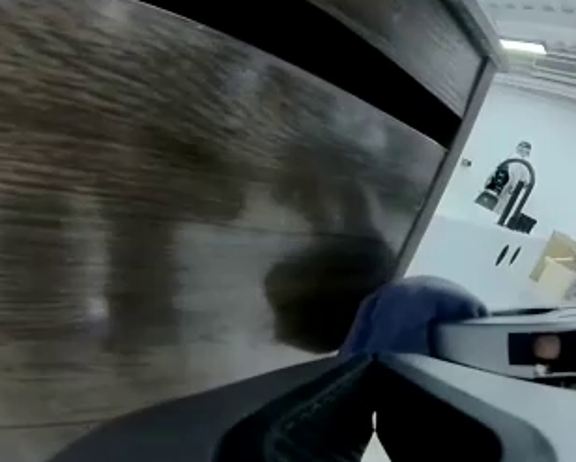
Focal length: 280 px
How far off is the cloth at pixel (408, 309) from whoever took this picture?
About 16.3 centimeters.
Could you estimate how far point (202, 137) is from the camera?
Estimated at 10.4 centimeters.
If you stretched a string from the cloth at pixel (408, 309) straight to point (202, 137), how long would it be?
My estimate is 14.8 centimeters.
Point (172, 227) — depth?
The depth is 11.6 centimeters.
Camera distance of point (479, 77)?
I'd say 15.2 centimeters.
I need to know: is point (371, 285) nearer the camera than point (535, 335) is? Yes or no?
no
Am I right that point (171, 367) is closer to the camera than point (533, 242), or not? Yes or no?
yes
In the actual world, point (535, 335) is how far from point (171, 367)?
approx 20.0 centimeters
